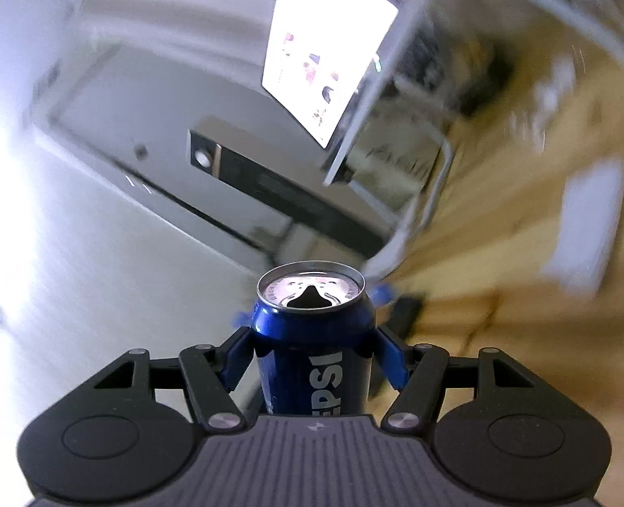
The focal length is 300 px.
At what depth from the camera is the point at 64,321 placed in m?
0.71

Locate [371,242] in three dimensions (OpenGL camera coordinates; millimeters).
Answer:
(133, 25, -677)

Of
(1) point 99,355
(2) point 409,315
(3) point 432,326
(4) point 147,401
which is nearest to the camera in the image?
(4) point 147,401

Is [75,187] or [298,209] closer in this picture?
[298,209]

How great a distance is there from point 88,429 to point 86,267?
96.1cm

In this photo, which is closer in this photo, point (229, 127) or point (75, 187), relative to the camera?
point (229, 127)

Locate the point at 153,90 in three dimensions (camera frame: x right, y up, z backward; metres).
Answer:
(-0.560, 0.581, -0.858)

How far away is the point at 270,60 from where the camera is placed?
38.2cm

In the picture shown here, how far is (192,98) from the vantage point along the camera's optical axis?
862 millimetres

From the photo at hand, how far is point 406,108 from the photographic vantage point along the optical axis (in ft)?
2.43

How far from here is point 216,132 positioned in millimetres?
638

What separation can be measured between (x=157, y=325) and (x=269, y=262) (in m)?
0.37

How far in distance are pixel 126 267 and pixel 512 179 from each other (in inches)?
36.51

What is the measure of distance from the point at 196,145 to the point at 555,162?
0.69m

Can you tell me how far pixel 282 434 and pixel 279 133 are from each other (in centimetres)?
91.4

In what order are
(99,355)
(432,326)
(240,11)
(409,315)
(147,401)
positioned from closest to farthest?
1. (147,401)
2. (432,326)
3. (409,315)
4. (240,11)
5. (99,355)

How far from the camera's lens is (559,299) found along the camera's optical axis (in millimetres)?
170

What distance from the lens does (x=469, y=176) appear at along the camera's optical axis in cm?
46.0

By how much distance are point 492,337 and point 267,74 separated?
455mm

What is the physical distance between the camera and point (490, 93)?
0.47 metres

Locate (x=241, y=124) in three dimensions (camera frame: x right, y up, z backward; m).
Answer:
(-0.219, 0.398, -0.861)

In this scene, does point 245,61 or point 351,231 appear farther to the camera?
point 245,61

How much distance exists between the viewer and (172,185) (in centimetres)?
81.6
